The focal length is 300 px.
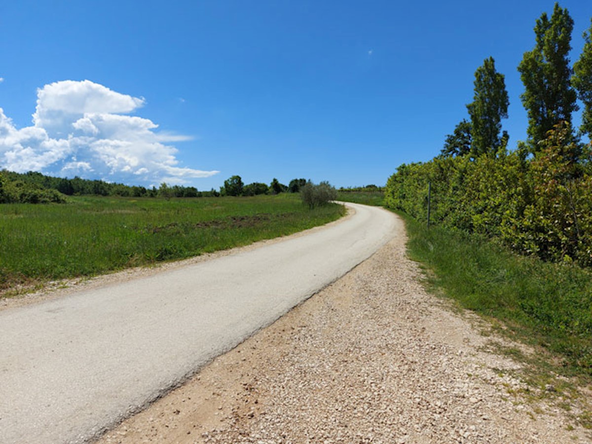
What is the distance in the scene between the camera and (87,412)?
287 centimetres

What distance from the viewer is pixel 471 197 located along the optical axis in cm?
1288

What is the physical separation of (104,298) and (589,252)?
10453mm

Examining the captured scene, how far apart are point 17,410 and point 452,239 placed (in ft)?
42.9

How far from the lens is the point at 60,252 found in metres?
8.62

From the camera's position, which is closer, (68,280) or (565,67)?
(68,280)

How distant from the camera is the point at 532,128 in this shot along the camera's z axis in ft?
54.0

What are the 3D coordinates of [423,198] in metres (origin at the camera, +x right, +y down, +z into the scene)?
(8.53, -1.57, 20.20)

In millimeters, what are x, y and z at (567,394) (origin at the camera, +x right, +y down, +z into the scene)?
(2884, 1831, 3207)

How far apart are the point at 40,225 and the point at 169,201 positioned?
40.5 meters

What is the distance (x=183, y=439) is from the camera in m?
2.64

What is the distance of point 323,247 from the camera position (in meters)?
12.4

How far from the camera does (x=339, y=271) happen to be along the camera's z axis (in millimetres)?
8742

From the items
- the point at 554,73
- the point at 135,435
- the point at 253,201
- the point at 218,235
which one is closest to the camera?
the point at 135,435

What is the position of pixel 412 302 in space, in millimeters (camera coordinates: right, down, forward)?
(2400, 1666, 6238)

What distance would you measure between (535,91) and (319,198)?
72.6 ft

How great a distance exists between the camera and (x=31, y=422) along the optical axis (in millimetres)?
2709

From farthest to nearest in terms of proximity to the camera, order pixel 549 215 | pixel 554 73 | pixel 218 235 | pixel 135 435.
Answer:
pixel 554 73 → pixel 218 235 → pixel 549 215 → pixel 135 435

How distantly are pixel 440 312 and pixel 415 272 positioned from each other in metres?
3.29

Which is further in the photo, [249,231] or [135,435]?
[249,231]

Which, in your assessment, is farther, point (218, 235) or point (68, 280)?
point (218, 235)

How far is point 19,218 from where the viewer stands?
18.5 m

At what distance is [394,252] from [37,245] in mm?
11823
